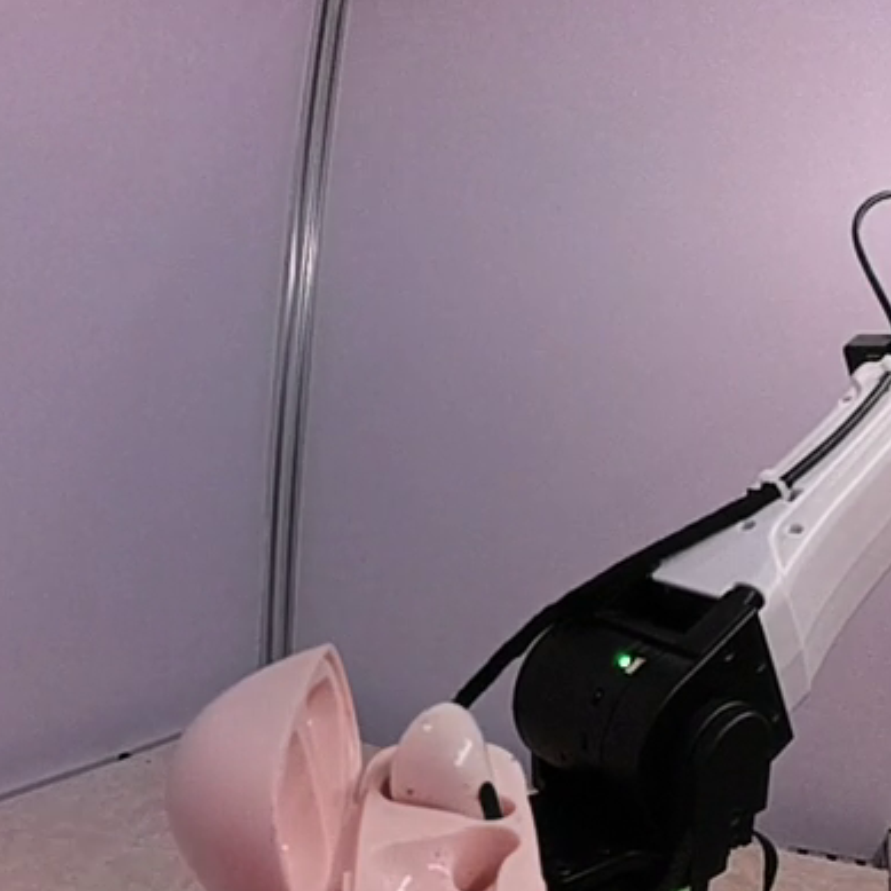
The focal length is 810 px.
A gripper closing on the pale pink earbud needs an opening of about 0.4 in.
The distance between the lens and the pink charging case is 3.0 in.
The pale pink earbud at column 438, row 763 lies at a distance from the pink charging case at column 292, row 837 of about 0.8 in.
